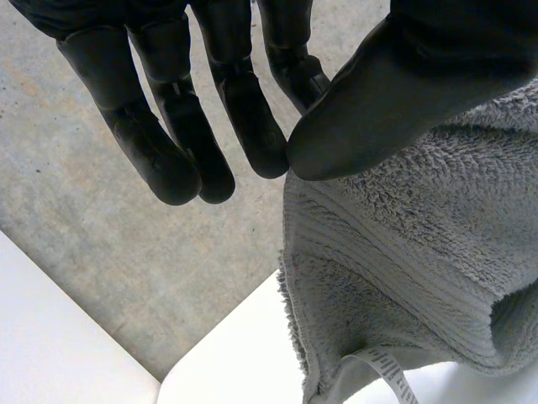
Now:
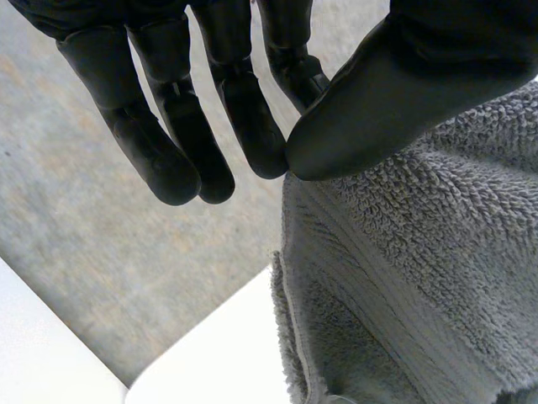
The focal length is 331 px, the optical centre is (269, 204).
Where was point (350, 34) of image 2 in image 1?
[350, 33]
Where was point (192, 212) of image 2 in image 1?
[209, 214]
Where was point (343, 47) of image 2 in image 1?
[344, 46]
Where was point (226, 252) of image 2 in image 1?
[244, 251]
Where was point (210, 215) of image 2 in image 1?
[227, 216]
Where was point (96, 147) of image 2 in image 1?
[117, 159]
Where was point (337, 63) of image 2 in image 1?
[338, 63]
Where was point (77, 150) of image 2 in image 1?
[100, 163]
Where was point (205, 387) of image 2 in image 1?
[233, 376]
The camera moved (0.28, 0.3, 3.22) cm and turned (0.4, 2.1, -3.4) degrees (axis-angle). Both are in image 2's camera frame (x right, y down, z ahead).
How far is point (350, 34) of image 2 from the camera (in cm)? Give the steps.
Match in image 1: (350, 33)
Lens distortion: small
With the camera's turn undone = (350, 33) rotated by (-0.4, -2.1, 3.4) degrees = (347, 42)
Parallax in y = 42 - 34 = 8 px, too small to triangulate
Estimated depth ≈ 71.0 cm
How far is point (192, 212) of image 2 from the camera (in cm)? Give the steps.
Match in image 1: (209, 214)
Lens distortion: small
With the camera's turn undone = (209, 214) rotated by (-0.4, -2.1, 3.4) degrees = (196, 212)
Parallax in x = 196 - 192 = 4 px, too small to triangulate
Estimated depth ≈ 65.6 cm
